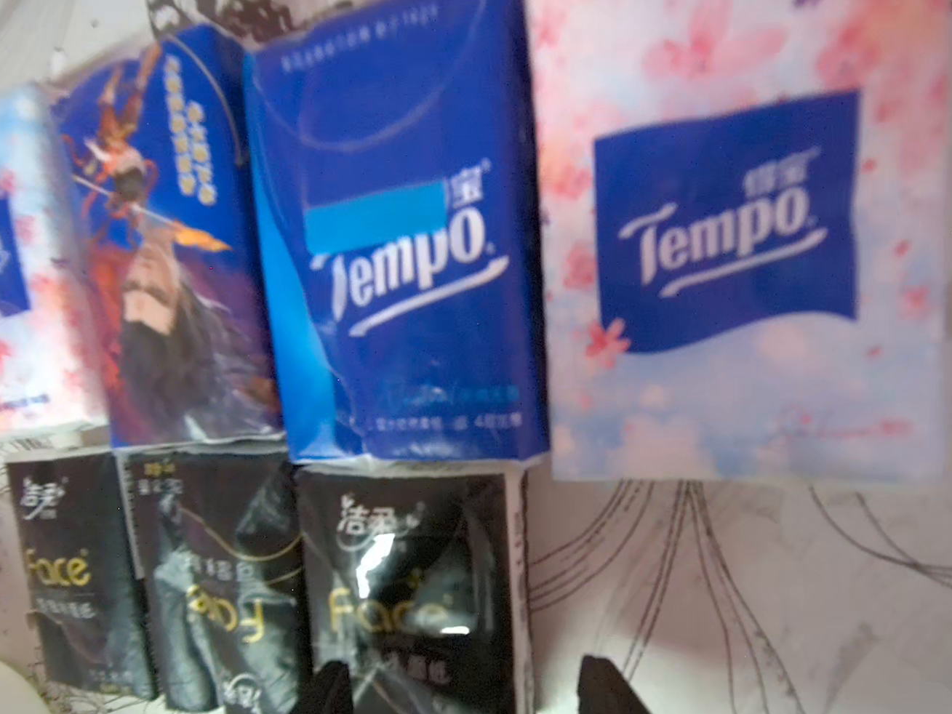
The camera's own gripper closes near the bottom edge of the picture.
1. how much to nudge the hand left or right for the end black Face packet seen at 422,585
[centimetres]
Left by 0.9 cm
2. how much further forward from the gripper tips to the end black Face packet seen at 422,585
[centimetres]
0.8 cm
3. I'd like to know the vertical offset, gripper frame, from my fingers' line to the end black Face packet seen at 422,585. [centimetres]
Up by 1.7 cm
